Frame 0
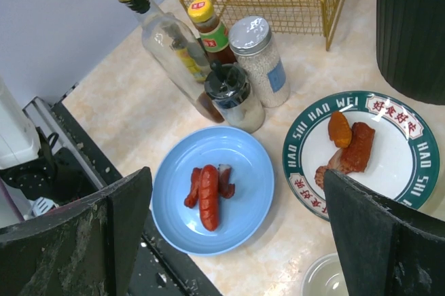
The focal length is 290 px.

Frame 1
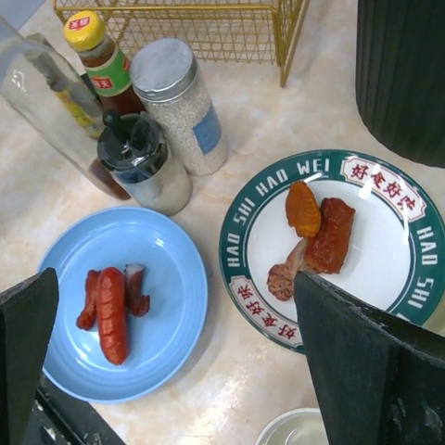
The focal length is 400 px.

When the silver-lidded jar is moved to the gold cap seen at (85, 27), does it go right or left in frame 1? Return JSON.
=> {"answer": "left"}
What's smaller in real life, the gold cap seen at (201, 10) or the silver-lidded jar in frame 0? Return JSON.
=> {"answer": "gold cap"}
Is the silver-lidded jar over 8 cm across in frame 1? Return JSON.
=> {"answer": false}
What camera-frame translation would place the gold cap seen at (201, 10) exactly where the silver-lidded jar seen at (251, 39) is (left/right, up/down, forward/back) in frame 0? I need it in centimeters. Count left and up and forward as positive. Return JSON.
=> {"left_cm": -6.3, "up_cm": -3.5, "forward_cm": 0.8}
